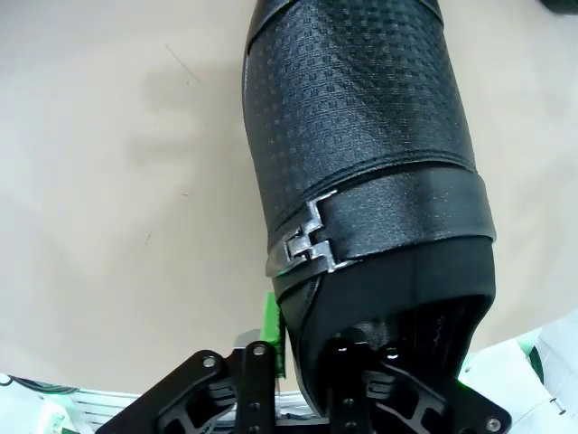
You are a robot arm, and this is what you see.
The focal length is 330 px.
Let me know whether the surface at 50,89 is farther from the camera than 11 in. Answer in JSON.
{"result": false}
Let me know whether the surface at 41,218 is farther from the camera than 10 in. Answer in JSON.
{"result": false}
Let me know whether the surface at 90,347 is farther from the camera than 20 in. Answer in JSON.
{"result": false}
Let me know whether the surface at 312,82 is farther from the camera than 2 in. Answer in JSON.
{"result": true}
